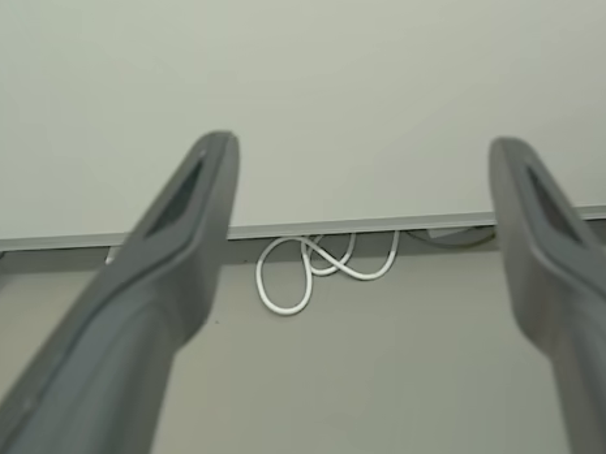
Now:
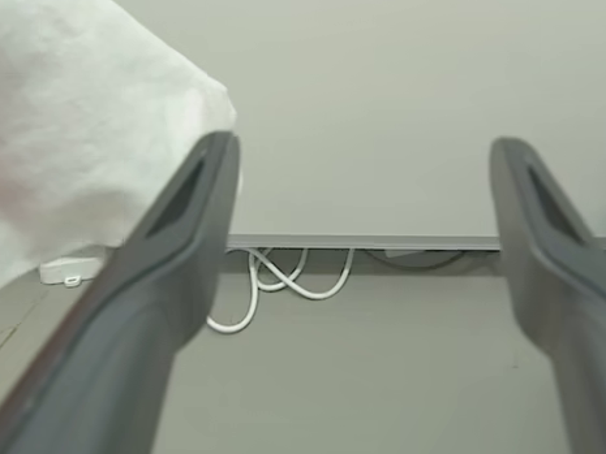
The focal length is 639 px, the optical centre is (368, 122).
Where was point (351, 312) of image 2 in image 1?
[396, 293]
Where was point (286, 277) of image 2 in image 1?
[337, 261]
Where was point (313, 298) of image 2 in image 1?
[363, 279]
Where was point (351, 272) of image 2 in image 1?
[397, 253]
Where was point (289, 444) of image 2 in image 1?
[352, 410]
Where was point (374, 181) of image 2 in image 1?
[413, 165]
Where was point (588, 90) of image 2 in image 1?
out of view
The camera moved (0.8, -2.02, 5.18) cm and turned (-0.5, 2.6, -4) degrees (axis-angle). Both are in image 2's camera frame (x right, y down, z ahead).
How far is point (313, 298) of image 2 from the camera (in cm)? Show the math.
Same point in image 1: (363, 279)
Lens distortion: small
Corrected for the turn = (363, 279) rotated by (0.5, -2.6, 4) degrees = (323, 272)
Disparity in y = 272 − 298 = -26 px
Pixels from centre = 272 − 122 = 150 px
Depth = (focal length × move down − pixels from centre × move ahead) ÷ disparity = (639 × (-2.02) − 150 × 5.18) ÷ (-26) = (-1290.78 − 777) ÷ (-26) = -2067.78 ÷ (-26) = 79.5 cm
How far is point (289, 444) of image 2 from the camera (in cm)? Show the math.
Same point in image 1: (352, 410)
Lens distortion: small
Corrected for the turn = (352, 410) rotated by (0.5, -2.6, 4) degrees = (303, 401)
Disparity in y = 401 − 444 = -43 px
Pixels from centre = 401 − 122 = 279 px
Depth = (focal length × move down − pixels from centre × move ahead) ÷ disparity = (639 × (-2.02) − 279 × 5.18) ÷ (-43) = (-1290.78 − 1445.22) ÷ (-43) = -2736 ÷ (-43) = 63.6 cm
